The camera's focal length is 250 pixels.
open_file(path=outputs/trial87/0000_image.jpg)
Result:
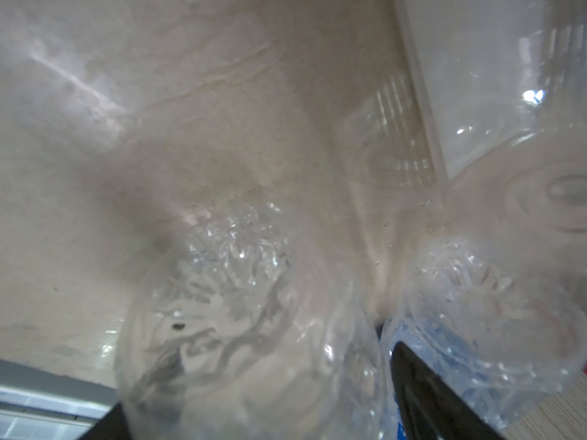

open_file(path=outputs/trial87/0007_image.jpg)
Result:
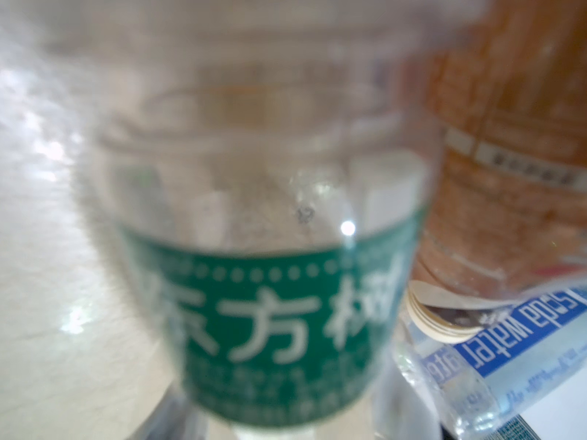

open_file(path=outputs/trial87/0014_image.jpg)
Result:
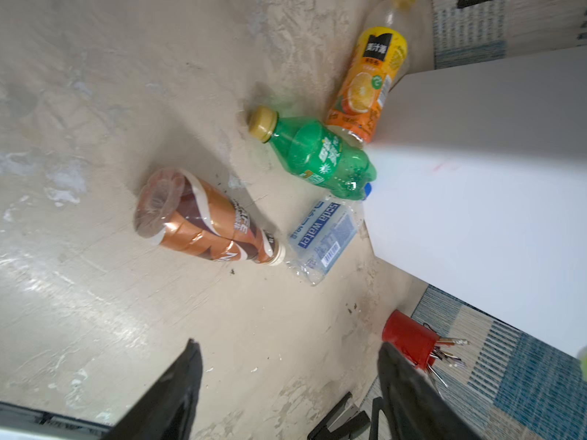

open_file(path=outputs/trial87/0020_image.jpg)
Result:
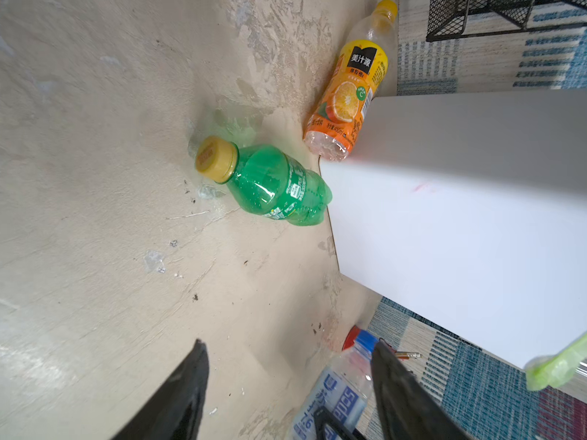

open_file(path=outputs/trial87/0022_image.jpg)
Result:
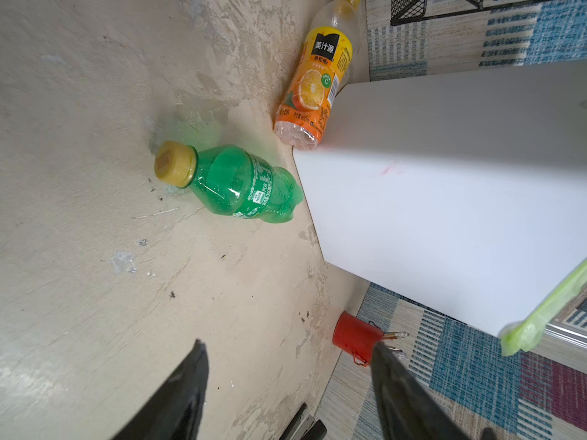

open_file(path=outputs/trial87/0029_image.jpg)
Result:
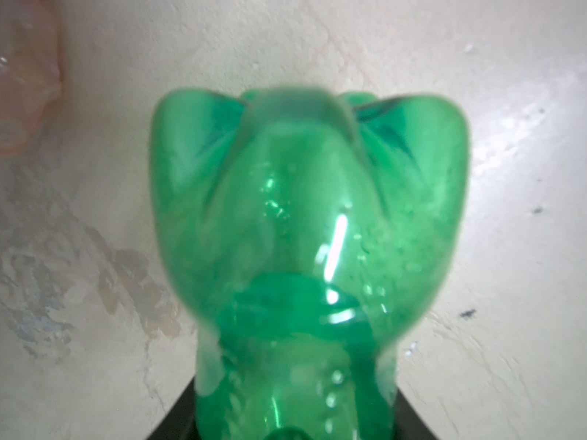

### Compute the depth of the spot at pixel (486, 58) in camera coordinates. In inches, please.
~3.5 in

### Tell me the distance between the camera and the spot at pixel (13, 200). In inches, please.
~4.9 in

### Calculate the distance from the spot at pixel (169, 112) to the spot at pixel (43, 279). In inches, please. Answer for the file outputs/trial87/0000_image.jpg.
~2.8 in

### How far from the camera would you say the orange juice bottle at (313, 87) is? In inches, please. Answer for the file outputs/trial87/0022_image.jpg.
~10.9 in

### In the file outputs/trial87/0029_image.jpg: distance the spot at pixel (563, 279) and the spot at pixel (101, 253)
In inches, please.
~9.0 in

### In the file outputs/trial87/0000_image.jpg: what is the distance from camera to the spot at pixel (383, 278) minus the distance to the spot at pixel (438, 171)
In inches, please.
~1.3 in

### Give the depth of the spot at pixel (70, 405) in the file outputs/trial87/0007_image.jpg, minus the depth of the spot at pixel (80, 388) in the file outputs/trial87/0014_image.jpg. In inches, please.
-5.3 in

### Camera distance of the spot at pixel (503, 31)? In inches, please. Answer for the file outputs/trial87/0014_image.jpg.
~16.2 in

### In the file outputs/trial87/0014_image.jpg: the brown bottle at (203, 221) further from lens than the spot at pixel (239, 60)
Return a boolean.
False

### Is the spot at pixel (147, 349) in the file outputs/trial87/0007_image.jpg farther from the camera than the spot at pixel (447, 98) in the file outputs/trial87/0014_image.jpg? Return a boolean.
False

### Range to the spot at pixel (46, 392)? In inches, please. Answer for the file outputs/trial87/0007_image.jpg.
~3.1 in

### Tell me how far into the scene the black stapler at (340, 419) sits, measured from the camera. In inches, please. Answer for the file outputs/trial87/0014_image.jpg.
~23.5 in

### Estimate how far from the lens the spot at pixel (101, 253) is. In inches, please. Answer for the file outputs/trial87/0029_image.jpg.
~5.2 in

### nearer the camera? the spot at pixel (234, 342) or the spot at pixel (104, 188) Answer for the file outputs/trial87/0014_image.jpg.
The spot at pixel (104, 188)

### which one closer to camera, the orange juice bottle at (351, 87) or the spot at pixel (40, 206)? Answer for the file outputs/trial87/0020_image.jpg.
The spot at pixel (40, 206)

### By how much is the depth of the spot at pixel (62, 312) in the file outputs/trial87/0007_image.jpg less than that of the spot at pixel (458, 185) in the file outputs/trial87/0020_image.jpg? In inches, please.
6.9 in

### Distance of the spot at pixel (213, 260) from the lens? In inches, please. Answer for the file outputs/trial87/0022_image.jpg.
~11.0 in

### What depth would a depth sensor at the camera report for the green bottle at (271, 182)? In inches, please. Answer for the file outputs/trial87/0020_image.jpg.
~8.1 in

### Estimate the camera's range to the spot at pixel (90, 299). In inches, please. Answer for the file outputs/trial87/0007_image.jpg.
~2.7 in

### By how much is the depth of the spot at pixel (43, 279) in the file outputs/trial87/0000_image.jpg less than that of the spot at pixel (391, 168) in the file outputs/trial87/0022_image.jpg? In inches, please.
7.4 in

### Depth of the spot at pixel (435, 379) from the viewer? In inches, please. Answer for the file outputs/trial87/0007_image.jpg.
~4.7 in

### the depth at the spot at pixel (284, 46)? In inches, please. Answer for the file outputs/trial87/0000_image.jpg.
~2.5 in

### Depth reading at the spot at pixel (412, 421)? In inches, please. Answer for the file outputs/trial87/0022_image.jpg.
~2.7 in

